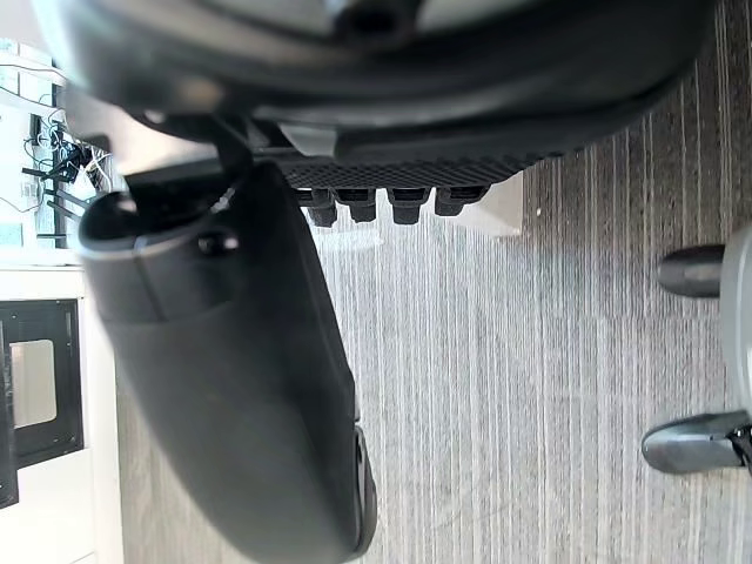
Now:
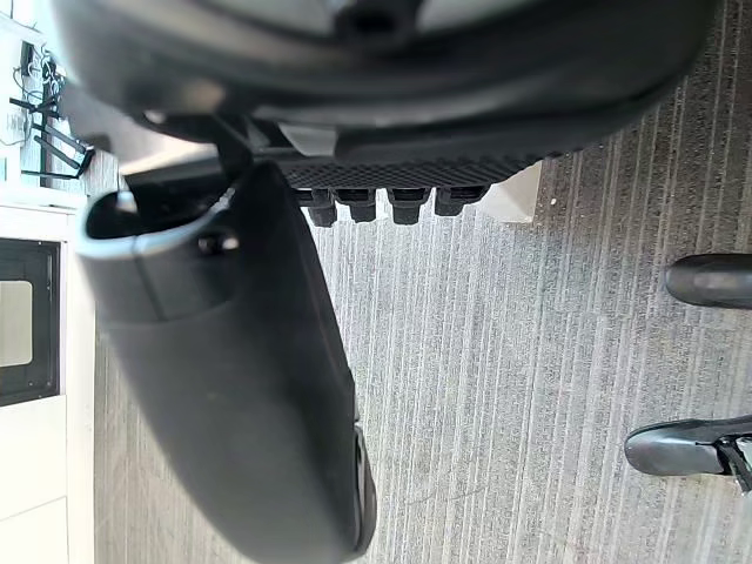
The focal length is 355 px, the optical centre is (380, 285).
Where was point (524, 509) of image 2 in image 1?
[551, 523]
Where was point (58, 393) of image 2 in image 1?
[82, 447]
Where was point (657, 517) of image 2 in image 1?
[685, 518]
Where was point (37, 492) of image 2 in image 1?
[67, 549]
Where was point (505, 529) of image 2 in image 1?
[534, 546]
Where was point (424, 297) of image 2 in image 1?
[427, 317]
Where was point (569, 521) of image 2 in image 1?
[597, 531]
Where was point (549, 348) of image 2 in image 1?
[554, 355]
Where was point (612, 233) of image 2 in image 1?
[600, 236]
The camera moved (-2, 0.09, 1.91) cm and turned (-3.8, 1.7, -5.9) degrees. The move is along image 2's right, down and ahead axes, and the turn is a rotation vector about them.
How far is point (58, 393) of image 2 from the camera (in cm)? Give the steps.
Match in image 1: (82, 447)
Lens distortion: small
Corrected for the turn = (82, 447) rotated by (3.8, -1.7, 5.9) degrees = (57, 392)
Parallax in x = 57 − 58 = -1 px, too small to triangulate
Depth ≈ 127.4 cm
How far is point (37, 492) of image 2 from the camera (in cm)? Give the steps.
Match in image 1: (67, 549)
Lens distortion: too large to triangulate
Depth ≈ 123.3 cm
